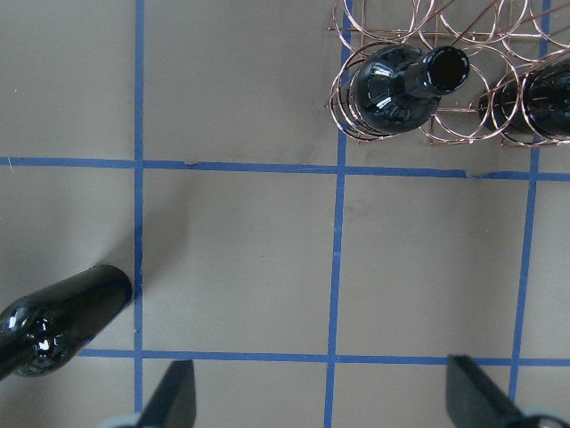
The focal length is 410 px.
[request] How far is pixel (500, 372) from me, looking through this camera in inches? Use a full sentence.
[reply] The distance between the lens and pixel (500, 372) is 20.9 inches.
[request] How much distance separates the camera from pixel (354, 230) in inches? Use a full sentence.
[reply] From where the picture was taken, pixel (354, 230) is about 20.1 inches away.
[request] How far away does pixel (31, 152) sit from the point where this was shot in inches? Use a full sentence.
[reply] The z-distance from the camera to pixel (31, 152) is 19.5 inches.
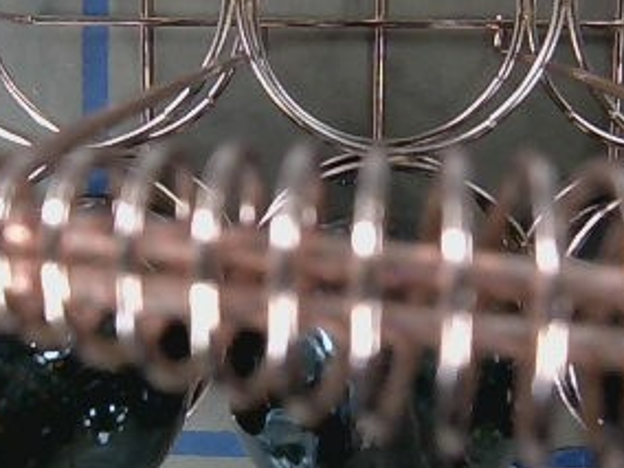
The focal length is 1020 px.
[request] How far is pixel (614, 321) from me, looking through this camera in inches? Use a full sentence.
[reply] The distance between the lens and pixel (614, 321) is 5.6 inches.
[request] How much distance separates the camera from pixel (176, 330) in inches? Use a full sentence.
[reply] From where the picture was taken, pixel (176, 330) is about 5.9 inches away.
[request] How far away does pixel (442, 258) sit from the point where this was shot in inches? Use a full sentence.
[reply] The z-distance from the camera to pixel (442, 258) is 5.3 inches.
